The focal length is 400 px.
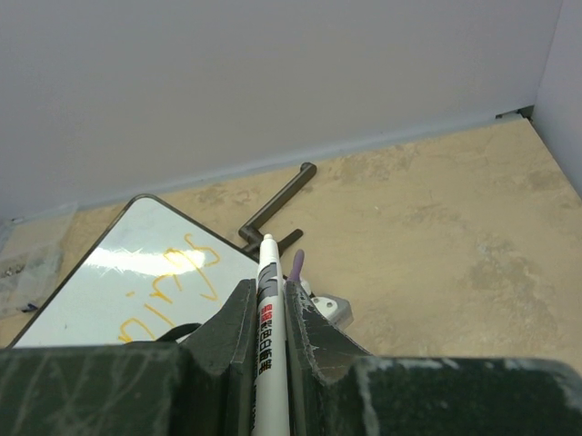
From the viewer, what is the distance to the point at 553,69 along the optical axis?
0.65 m

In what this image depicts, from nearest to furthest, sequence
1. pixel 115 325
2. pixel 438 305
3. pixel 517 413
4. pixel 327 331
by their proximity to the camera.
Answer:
pixel 517 413
pixel 327 331
pixel 115 325
pixel 438 305

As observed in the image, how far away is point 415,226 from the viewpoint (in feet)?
2.05

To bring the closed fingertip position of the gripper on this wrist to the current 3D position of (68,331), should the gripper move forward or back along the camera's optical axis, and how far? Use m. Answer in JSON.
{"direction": "forward", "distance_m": 0.308}

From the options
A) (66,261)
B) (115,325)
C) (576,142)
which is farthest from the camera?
(66,261)

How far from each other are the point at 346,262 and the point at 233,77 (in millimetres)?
363

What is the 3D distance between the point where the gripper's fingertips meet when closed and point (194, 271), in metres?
0.39

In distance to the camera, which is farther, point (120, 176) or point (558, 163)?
point (120, 176)

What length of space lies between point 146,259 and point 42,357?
51.0 cm

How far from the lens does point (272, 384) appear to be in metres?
0.09

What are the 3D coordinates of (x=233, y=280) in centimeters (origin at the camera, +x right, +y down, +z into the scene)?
(-7.8, 8.4, 52.9)

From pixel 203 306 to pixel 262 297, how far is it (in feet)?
1.35

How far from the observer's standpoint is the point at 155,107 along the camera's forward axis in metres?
0.71

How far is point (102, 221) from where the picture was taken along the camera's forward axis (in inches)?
32.69

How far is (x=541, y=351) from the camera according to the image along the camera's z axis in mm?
471

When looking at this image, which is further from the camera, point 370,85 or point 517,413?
point 370,85

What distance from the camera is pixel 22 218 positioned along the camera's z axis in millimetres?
911

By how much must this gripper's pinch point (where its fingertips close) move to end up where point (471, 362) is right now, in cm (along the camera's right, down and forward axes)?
(2.2, -1.6, -11.4)

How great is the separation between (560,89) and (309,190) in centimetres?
43.3

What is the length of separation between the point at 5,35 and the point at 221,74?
0.34 meters

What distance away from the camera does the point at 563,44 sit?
608 mm

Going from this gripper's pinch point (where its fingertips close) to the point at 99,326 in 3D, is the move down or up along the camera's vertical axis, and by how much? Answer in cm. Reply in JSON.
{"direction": "down", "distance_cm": 10.3}

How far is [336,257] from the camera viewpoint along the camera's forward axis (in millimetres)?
626

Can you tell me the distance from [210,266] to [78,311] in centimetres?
16.8

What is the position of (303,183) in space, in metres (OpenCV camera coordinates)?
(0.022, -0.063, 0.738)

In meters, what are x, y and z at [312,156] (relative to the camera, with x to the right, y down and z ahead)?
(0.041, -0.121, 0.788)

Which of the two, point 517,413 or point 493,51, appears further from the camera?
point 493,51
